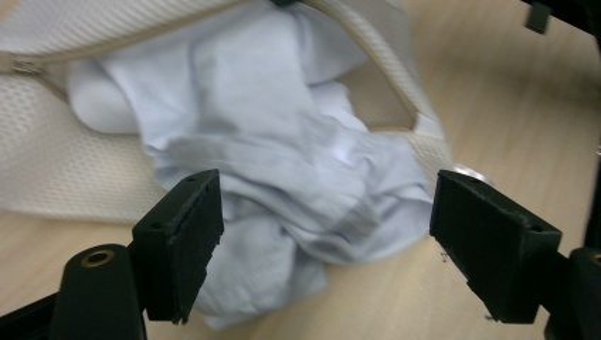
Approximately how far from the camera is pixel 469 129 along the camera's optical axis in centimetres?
23.9

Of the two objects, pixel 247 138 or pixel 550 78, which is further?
pixel 550 78

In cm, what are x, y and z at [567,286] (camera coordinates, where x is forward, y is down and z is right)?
(6.2, 2.4, 5.5)

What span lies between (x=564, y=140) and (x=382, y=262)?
194mm

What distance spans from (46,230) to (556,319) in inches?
8.78

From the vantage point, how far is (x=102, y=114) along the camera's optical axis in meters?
0.177

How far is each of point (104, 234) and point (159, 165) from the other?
0.170 feet

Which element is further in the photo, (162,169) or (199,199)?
(162,169)

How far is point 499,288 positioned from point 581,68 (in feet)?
1.090

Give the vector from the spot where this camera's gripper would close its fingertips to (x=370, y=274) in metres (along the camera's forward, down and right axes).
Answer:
(0.070, 0.056, 0.032)

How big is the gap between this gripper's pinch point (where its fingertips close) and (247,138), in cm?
5.9

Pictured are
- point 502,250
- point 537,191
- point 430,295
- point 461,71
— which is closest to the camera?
point 502,250

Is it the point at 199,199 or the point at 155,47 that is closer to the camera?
the point at 199,199

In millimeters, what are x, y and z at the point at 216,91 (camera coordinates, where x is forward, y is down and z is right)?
(157, -40, -43)

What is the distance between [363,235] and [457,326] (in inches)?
3.35

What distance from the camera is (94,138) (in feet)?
0.608

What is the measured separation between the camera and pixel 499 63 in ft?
0.910

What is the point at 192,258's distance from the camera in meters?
0.074

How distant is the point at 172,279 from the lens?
0.215 ft

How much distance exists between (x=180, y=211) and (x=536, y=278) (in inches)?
3.18

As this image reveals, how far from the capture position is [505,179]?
22.4 centimetres

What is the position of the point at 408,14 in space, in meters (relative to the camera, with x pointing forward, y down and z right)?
(0.290, -0.147, 0.104)

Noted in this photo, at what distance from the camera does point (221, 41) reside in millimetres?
164

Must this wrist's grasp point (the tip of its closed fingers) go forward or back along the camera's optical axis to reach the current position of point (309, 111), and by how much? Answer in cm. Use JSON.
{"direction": "forward", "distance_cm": 4.6}

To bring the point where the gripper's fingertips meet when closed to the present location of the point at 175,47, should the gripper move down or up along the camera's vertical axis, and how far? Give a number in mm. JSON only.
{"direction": "up", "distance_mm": 74}

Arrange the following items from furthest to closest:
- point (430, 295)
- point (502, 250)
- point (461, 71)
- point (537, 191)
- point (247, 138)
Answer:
point (461, 71) → point (537, 191) → point (430, 295) → point (247, 138) → point (502, 250)

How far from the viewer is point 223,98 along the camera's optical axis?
156 mm
